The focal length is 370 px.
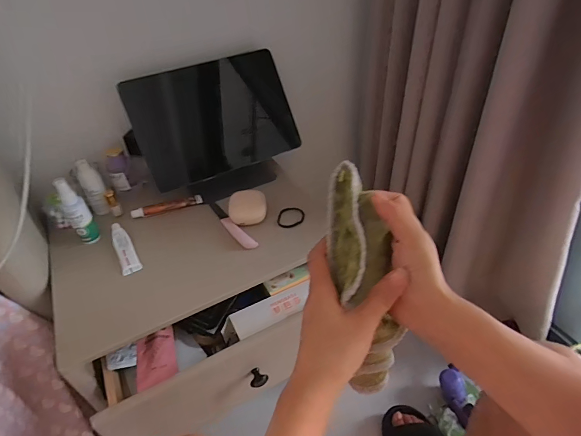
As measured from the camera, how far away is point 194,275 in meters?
0.601

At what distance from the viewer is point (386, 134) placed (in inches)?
31.37

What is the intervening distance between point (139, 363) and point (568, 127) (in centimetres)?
72.9

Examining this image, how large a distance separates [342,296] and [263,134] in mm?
502

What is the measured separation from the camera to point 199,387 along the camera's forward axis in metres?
0.538

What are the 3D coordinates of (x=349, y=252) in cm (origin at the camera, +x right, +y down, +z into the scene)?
(5.4, 3.1, 33.3)

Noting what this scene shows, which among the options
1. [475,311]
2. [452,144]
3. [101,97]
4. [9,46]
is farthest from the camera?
[452,144]

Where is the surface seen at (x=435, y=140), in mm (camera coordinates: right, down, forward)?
(283, -152, 721)

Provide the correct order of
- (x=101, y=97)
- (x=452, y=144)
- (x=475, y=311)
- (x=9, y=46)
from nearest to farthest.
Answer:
1. (x=475, y=311)
2. (x=9, y=46)
3. (x=101, y=97)
4. (x=452, y=144)

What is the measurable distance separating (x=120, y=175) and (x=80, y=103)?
139 mm

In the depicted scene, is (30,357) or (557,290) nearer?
(30,357)

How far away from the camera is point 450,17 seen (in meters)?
0.580

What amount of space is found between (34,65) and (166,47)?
0.659 ft

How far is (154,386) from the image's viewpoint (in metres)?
0.518

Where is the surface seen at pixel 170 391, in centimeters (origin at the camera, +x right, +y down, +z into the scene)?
(-17.1, 24.7, 52.4)

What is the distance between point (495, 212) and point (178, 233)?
2.084 feet

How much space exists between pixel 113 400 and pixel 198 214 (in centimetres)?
31.0

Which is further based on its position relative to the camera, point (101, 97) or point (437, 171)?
point (437, 171)

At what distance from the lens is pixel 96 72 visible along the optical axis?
58.4 cm

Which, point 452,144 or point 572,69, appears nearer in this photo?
point 572,69

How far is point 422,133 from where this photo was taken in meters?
0.715

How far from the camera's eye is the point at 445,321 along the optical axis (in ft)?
0.963

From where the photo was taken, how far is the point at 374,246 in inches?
12.89
